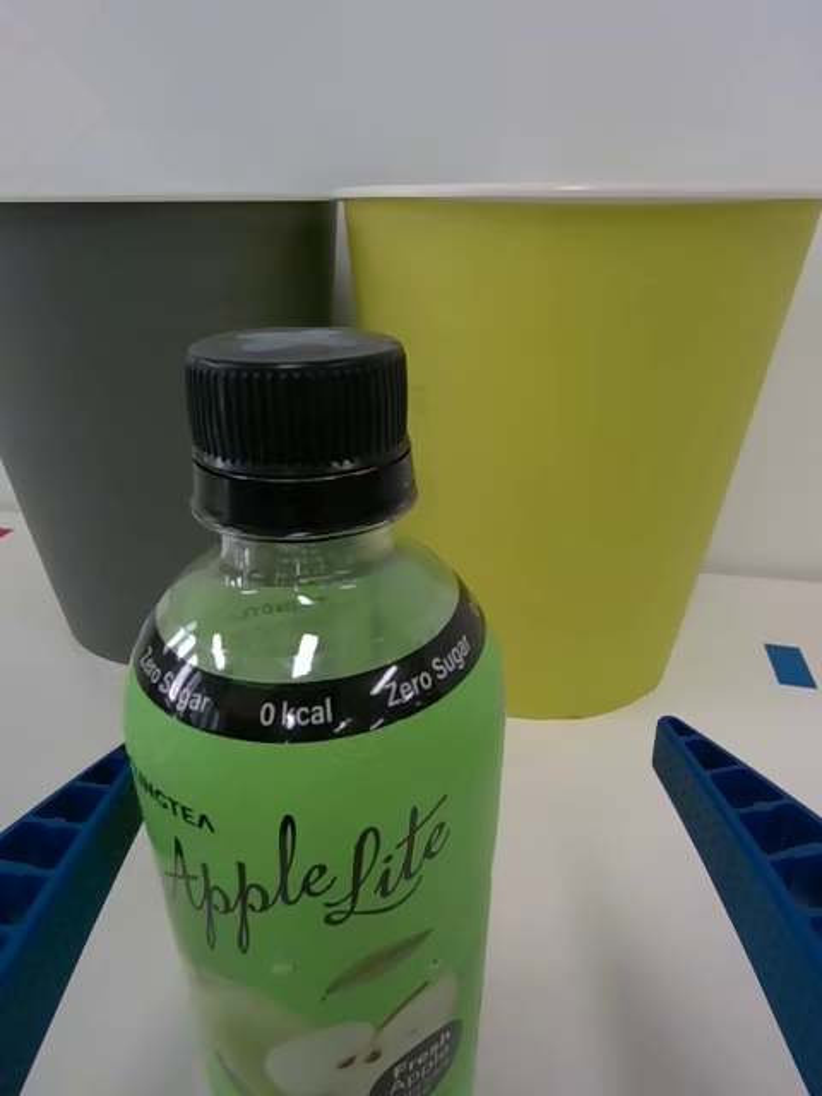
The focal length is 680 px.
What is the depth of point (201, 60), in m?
0.38
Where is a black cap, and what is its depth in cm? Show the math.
Location: (273, 432)
Endpoints: (193, 439), (407, 425)
Size in pixels = √((407 − 193)² + (439 − 425)²) = 214 px
Physical size ≈ 2.8 cm
Depth = focal length × physical size ÷ size in pixels = 680 × 2.8 ÷ 214 = 8.9 cm
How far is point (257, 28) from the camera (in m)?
0.37
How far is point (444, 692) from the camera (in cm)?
9.2
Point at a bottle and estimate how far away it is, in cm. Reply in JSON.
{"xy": [315, 747], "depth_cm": 8.5}
